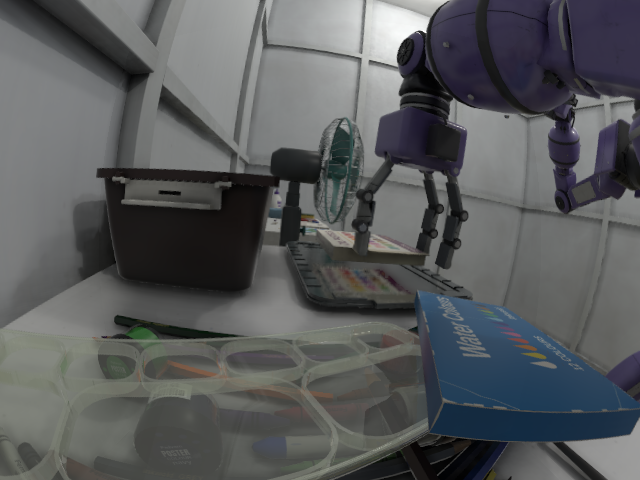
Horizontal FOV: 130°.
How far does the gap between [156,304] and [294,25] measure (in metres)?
2.354

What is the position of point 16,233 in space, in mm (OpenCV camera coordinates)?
(-288, -6, 155)

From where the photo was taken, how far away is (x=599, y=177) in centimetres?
50.9

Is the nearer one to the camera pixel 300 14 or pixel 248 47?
pixel 248 47

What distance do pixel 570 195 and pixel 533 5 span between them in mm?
939

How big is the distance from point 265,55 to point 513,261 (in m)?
3.020

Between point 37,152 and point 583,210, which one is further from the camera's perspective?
point 583,210

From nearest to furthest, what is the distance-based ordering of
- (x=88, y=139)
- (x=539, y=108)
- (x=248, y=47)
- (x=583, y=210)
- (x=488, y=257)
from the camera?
(x=539, y=108), (x=88, y=139), (x=248, y=47), (x=583, y=210), (x=488, y=257)

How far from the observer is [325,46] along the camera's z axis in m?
1.855

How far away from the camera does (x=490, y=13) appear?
12.5 cm

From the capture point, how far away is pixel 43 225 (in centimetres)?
19.7

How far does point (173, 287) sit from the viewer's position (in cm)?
27.6

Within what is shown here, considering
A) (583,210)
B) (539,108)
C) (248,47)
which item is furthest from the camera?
(583,210)

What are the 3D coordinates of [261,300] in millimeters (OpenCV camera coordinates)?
(-60, 62, 281)

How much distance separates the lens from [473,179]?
2236 mm

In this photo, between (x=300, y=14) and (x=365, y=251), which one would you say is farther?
(x=300, y=14)

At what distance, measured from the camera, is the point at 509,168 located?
228.2 cm

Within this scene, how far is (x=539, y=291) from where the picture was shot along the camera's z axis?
6.803 ft

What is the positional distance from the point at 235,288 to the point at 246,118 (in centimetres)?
168.3

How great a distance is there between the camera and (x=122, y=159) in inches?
13.39

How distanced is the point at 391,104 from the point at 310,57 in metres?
0.738

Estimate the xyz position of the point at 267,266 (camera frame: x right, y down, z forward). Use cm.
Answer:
(-7.8, 3.9, 41.0)

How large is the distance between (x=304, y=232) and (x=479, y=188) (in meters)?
2.128
